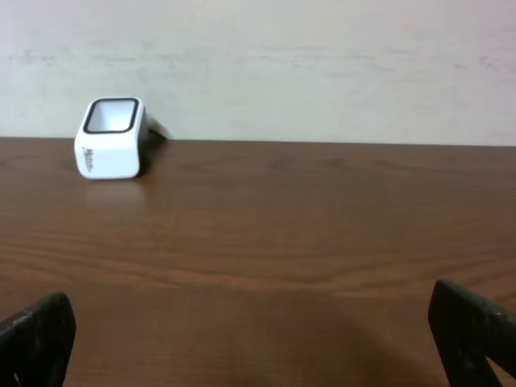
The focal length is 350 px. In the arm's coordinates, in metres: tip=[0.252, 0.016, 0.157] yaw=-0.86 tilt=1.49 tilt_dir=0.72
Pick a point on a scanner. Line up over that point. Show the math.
Scanner: pixel (111, 137)
Spot straight below the gripper: below the picture
Gap right in the picture ≈ -0.188 m
Gap up in the picture ≈ 0.386 m
Picture right, in the arm's axes = (cos(yaw), sin(yaw)) = (cos(-0.86), sin(-0.86)) = (0.652, -0.758)
Picture up, in the arm's axes = (-sin(yaw), cos(yaw)) = (0.758, 0.652)
Move = gap right × picture right + gap up × picture up = -0.188 × (0.652, -0.758) + 0.386 × (0.758, 0.652) = (0.170, 0.394) m
Goal = tip + move = (0.252, 0.016) + (0.170, 0.394) = (0.422, 0.410) m
Length of the move = √(0.170² + 0.394²) = 0.429 m
Already lined up (within 0.02 m)? 0.429 ≥ 0.02, so no
